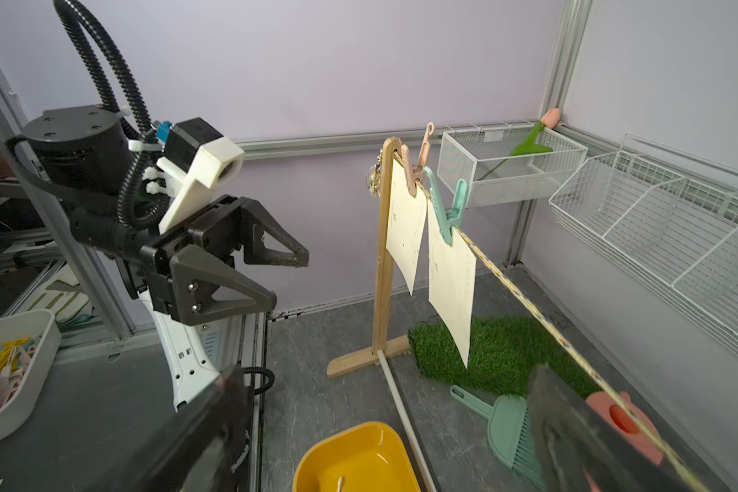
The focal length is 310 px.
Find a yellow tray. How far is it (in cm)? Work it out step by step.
Location: (364, 454)
Endpoints: (303, 456), (407, 456)
Size in pixels = 407 - 303 = 104 px
True size: about 15.5 cm
Depth = focal length * true size / size in pixels = 310 * 15.5 / 104 = 46.2 cm
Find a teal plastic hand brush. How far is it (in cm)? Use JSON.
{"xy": [510, 439], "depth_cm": 52.4}
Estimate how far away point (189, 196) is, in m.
0.21
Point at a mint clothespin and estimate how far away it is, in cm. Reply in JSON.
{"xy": [449, 218], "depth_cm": 28.0}
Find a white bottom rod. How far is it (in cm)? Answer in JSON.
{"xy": [382, 359], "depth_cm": 63.0}
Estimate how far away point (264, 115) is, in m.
0.58
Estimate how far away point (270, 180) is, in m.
0.63
